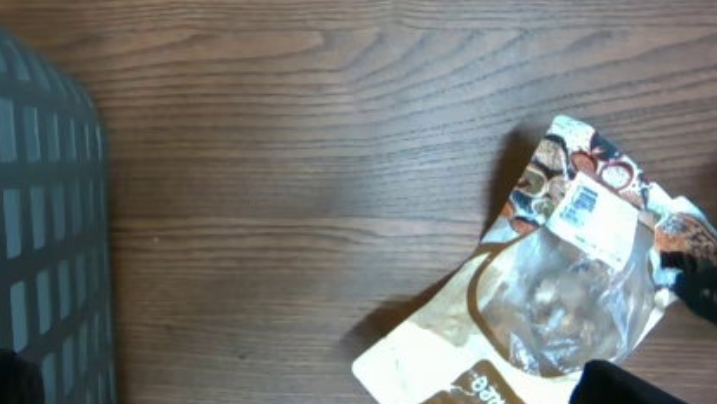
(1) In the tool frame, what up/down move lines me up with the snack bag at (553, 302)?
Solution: down: 13.4 cm
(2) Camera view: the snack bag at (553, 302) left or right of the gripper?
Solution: right
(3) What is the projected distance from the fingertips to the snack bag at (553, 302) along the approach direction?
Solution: 19.4 cm
